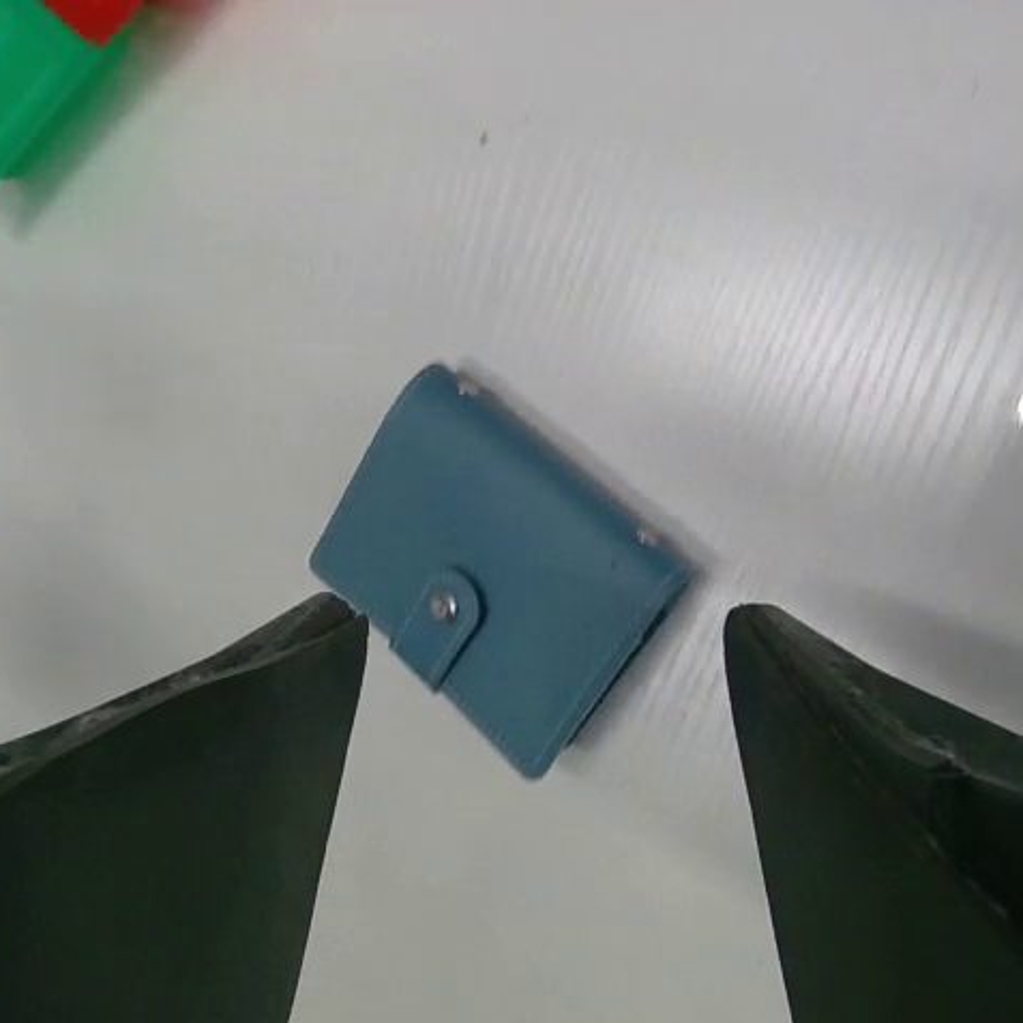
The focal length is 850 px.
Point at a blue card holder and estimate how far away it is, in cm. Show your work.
Pixel: (509, 580)
Edge pixels: (406, 661), (574, 463)
Size in the image = √((574 − 406)² + (661 − 463)²) = 260 px
Real size ≈ 7.9 cm
Distance from the camera = focal length × real size / size in the image = 850 × 7.9 / 260 = 25.8 cm
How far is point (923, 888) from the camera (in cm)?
7.0
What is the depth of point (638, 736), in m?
0.24
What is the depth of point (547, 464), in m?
0.24
